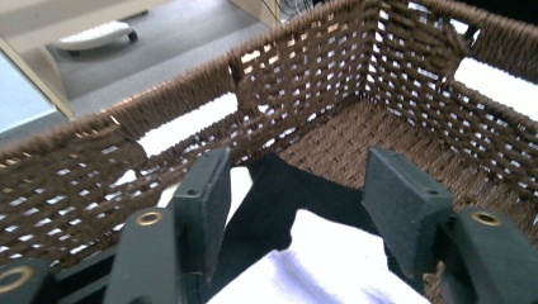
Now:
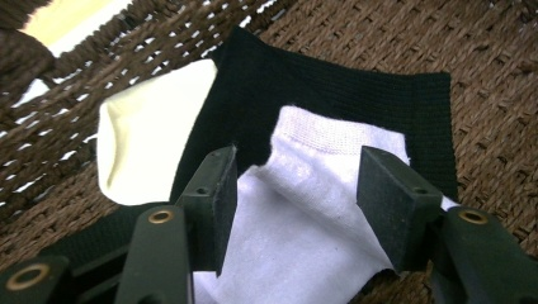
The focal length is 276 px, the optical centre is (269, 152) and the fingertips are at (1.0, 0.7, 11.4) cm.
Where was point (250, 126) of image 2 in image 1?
[275, 220]
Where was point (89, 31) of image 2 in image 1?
[172, 143]
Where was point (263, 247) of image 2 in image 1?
out of view
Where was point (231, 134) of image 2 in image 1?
[260, 225]
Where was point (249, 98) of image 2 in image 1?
[275, 200]
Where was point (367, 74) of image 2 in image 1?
[357, 191]
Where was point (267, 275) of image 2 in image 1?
out of view
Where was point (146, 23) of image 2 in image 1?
[210, 141]
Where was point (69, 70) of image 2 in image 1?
[152, 166]
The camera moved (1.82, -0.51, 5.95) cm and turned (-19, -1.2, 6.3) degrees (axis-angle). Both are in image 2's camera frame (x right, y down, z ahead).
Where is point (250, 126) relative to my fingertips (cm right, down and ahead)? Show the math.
In image 1: (275, 220)
Lens distortion: small
Corrected for the turn = (275, 220) rotated by (19, 1.2, -6.3) degrees = (283, 126)
Parallax in x = 283 − 250 = 33 px
Pixels from centre = 283 − 269 = 14 px
Depth = (focal length × move right − pixels from centre × move ahead) ÷ parallax = (276 × 1.82 − 14 × 5.95) ÷ 33 = (502.32 − 83.3) ÷ 33 = 419.02 ÷ 33 = 12.7 cm
Right of the camera = (x − centre x) × depth ÷ focal length = (250 − 269) × 12.7 ÷ 276 = -0.9 cm
Down from the camera = (y − centre y) × depth ÷ focal length = (126 − 152) × 12.7 ÷ 276 = -1.2 cm
From the fingertips = (right, down, depth) − fingertips = (-0.9, -1.2, 12.7) − (1.0, 0.7, 11.4) = (-1.9, -1.9, 1.3) cm
Would the fingertips close on that exact spot? no
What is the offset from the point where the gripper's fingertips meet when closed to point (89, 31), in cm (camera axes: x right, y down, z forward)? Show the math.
In image 1: (172, 143)
Lens distortion: small
Corrected for the turn = (172, 143) rotated by (19, 1.2, -6.3) degrees = (167, 59)
Parallax in x = 167 − 89 = 78 px
Pixels from centre = 167 − 269 = -102 px
Depth = (focal length × move right − pixels from centre × move ahead) ÷ parallax = (276 × 1.82 − (-102) × 5.95) ÷ 78 = (502.32 − (-606.9)) ÷ 78 = 1109.22 ÷ 78 = 14.2 cm
Right of the camera ≈ -9.4 cm
Down from the camera ≈ -6.3 cm
From the fingertips = (right, down, depth) − fingertips = (-9.4, -6.3, 14.2) − (1.0, 0.7, 11.4) = (-10.4, -7.0, 2.8) cm
Would the fingertips close on that exact spot? no
